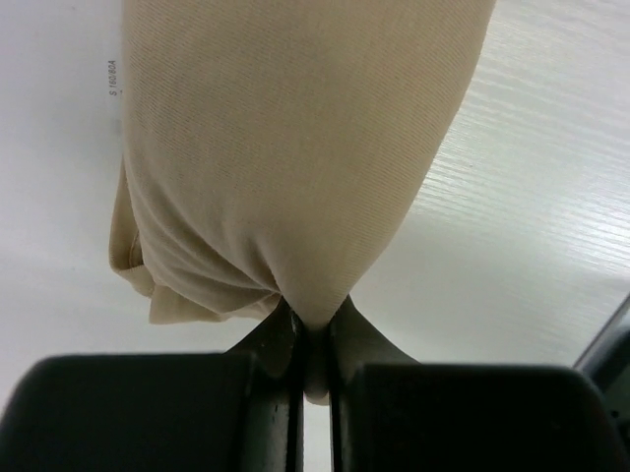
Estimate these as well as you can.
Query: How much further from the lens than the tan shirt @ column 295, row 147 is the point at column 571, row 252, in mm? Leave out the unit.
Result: 75
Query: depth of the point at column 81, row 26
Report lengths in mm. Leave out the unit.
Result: 145
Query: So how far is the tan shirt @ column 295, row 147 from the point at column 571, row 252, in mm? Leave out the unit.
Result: 152
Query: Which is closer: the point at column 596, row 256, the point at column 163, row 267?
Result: point at column 163, row 267
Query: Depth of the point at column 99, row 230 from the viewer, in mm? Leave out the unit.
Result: 181
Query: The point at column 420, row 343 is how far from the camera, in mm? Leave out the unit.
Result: 209
